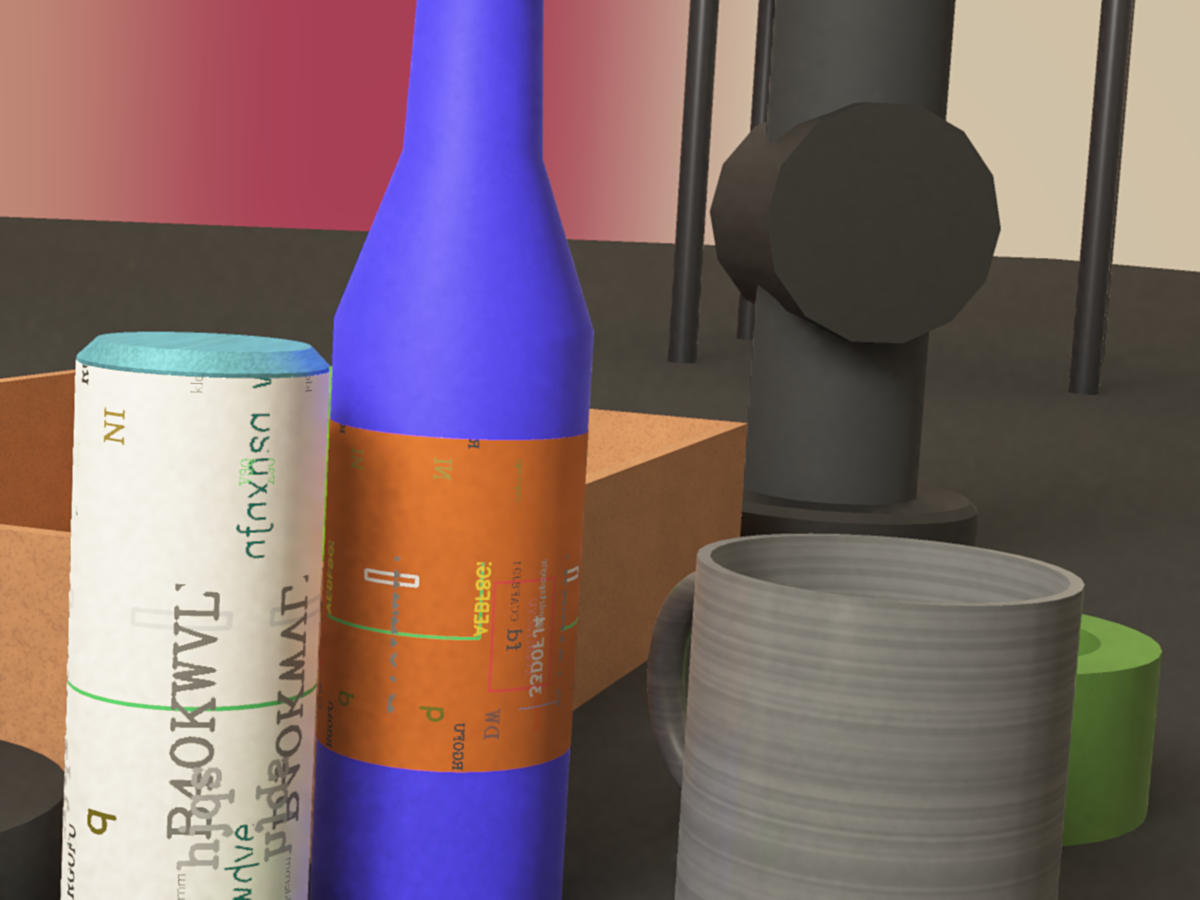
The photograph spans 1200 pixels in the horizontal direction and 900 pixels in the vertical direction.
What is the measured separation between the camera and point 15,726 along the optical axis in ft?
1.85

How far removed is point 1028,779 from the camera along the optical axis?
1.553 ft

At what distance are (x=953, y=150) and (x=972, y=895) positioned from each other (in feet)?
1.73

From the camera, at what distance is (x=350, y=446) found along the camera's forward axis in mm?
488

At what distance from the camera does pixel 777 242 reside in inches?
36.78

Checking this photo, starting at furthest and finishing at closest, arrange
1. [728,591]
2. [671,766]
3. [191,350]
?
[671,766] > [728,591] > [191,350]

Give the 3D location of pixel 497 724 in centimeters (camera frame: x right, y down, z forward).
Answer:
(-2.3, 6.1, 48.8)

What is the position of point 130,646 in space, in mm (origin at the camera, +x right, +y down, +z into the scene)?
(-96, 40, 446)

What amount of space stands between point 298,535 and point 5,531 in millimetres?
137

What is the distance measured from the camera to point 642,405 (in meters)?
1.68

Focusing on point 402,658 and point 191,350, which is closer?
point 191,350

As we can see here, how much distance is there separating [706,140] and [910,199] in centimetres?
114.4

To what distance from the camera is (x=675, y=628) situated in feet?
1.82

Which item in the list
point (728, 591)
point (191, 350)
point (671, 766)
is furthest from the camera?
point (671, 766)

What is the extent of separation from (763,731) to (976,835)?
0.05 meters

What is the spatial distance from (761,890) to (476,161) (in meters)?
0.17

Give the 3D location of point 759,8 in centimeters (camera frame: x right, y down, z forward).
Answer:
(17.7, -49.0, 242.1)

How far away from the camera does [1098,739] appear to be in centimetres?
59.5

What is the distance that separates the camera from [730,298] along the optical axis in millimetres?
3320

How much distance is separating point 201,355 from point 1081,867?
28.0cm

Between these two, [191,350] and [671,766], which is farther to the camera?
[671,766]

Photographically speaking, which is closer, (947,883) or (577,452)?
(947,883)

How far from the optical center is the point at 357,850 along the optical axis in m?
0.49
